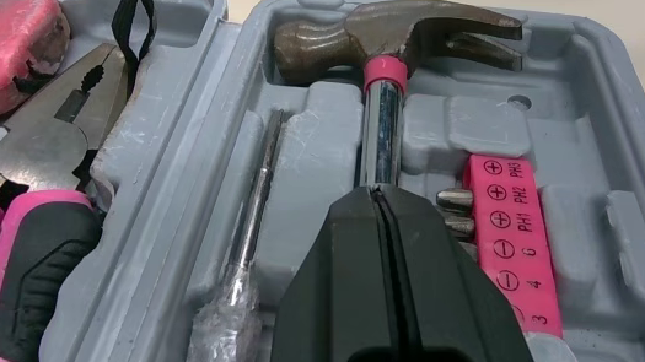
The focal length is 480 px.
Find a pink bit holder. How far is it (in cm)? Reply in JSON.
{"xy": [504, 234], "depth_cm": 10.9}
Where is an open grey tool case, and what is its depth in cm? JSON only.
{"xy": [616, 273], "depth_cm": 10.8}
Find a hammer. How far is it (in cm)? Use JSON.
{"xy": [394, 38], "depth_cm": 13.8}
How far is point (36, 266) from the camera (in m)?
0.100
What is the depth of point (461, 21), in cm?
13.7
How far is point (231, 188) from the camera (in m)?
0.117
